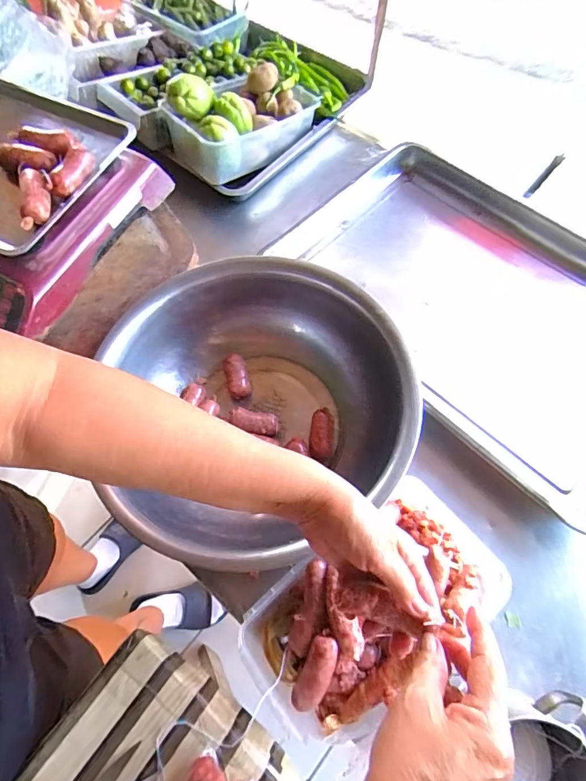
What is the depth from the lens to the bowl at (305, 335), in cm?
53.9
